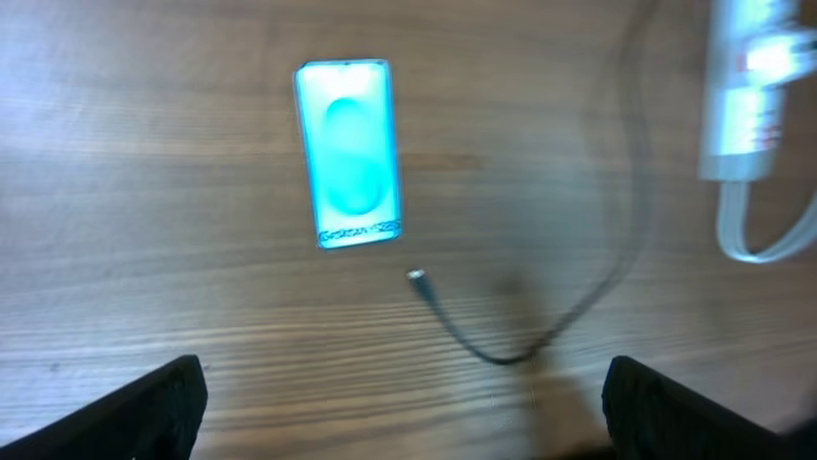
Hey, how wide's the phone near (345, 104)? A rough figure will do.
Something like 7 centimeters.

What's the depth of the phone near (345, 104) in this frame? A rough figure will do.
The depth is 32 centimeters.

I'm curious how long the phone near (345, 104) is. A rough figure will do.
Maybe 14 centimeters.

